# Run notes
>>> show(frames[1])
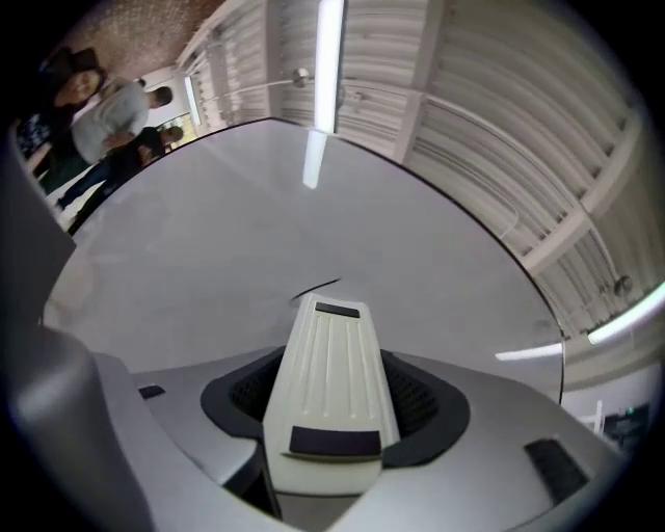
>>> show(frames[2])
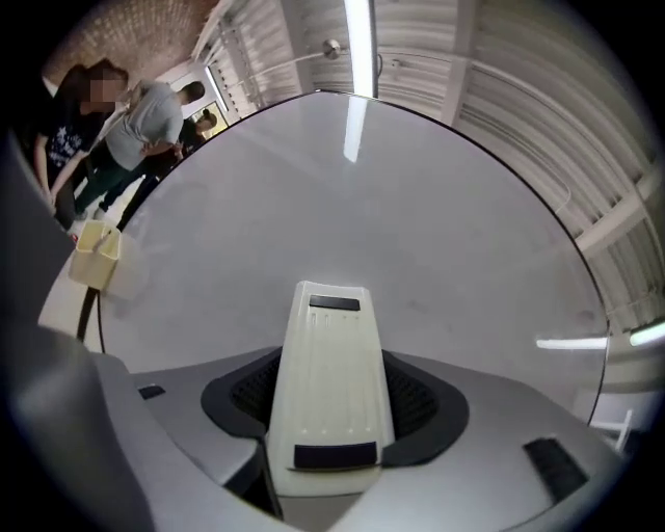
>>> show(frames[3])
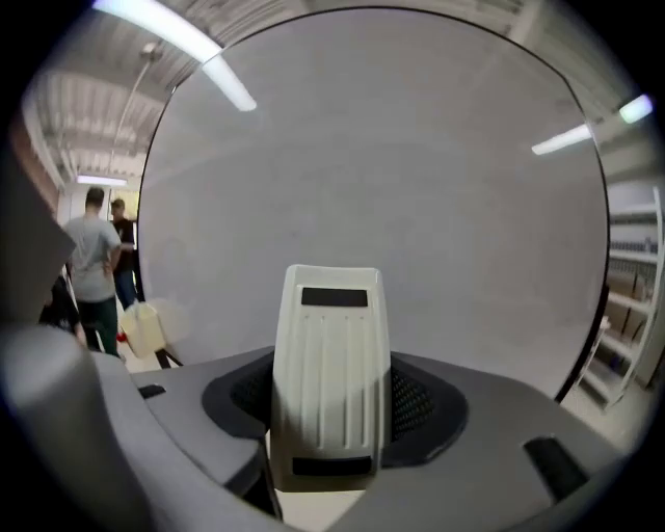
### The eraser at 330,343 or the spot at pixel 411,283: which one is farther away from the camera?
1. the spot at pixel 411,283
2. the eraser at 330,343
1

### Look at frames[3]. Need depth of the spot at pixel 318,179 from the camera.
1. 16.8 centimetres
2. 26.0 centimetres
1

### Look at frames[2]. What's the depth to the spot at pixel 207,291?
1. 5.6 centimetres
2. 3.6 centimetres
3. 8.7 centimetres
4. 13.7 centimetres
4

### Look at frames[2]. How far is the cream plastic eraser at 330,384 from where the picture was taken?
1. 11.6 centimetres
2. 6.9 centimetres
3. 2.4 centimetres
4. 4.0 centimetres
2

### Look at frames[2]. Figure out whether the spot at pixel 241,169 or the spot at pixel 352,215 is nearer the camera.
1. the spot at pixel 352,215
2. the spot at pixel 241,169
1

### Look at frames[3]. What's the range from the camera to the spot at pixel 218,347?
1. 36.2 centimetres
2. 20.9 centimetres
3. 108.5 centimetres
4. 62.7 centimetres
2

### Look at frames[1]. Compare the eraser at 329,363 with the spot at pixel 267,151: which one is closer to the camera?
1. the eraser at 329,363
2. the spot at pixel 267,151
1

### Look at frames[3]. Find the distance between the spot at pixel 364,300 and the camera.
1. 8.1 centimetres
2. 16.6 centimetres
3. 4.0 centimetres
1

